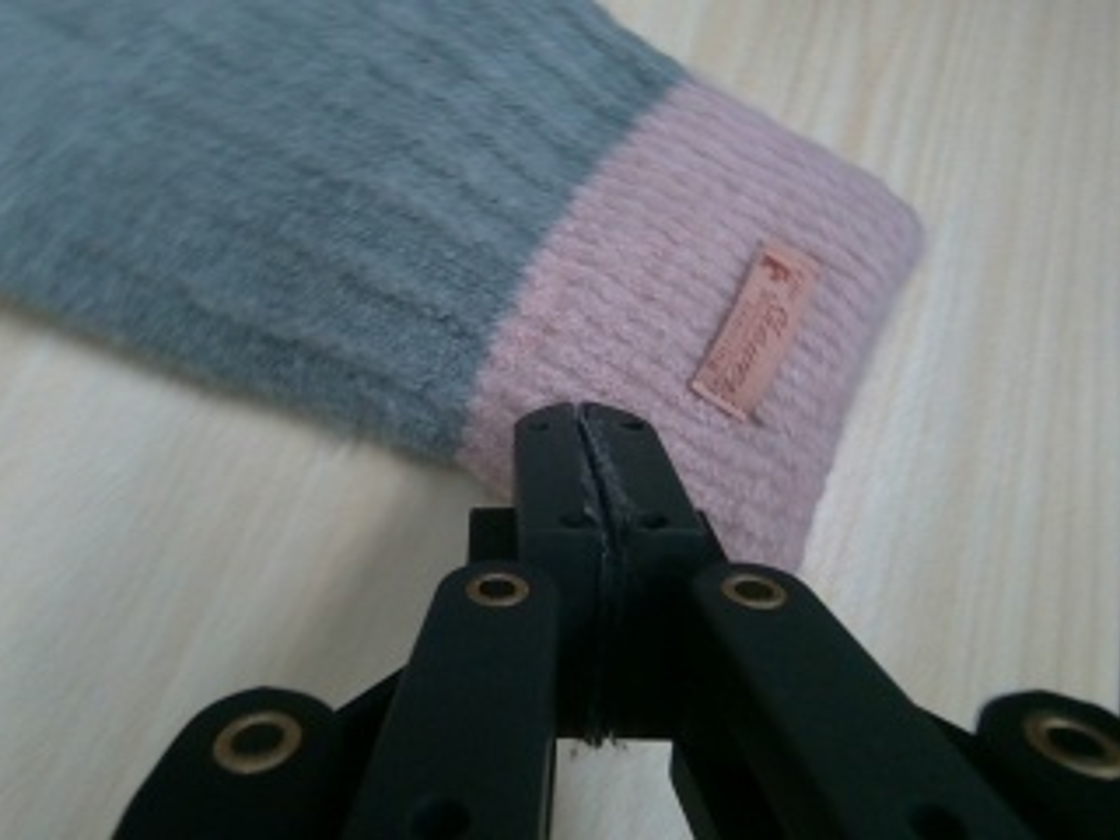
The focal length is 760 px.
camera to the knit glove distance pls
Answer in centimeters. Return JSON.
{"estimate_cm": 13.2}

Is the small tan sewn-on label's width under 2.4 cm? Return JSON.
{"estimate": true}

